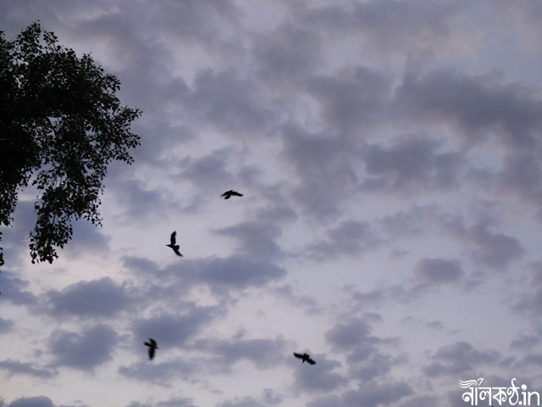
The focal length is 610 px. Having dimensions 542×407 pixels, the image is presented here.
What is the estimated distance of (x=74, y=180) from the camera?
29250 millimetres

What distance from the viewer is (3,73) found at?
88.3 ft

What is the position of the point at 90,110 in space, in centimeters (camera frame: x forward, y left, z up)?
(2941, 870, 446)

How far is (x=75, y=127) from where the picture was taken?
29.0 meters

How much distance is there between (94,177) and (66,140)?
225 cm

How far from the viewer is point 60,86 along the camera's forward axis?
28391 mm

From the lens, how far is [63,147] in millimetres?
29125

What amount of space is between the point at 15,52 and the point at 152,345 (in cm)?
1465

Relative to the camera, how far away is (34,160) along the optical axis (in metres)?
27.8

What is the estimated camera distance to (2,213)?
26781 mm

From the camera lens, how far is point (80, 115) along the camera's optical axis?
2909 centimetres

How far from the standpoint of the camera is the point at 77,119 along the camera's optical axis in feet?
95.2

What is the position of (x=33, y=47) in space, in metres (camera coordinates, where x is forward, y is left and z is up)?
(28.06, 10.91, 7.18)

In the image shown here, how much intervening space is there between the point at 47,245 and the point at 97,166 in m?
4.53

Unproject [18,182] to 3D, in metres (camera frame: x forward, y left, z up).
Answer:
(27.97, 11.57, 0.95)

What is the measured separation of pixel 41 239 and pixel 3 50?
8.60m

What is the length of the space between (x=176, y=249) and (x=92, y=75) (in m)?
10.9

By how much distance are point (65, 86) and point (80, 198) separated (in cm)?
532
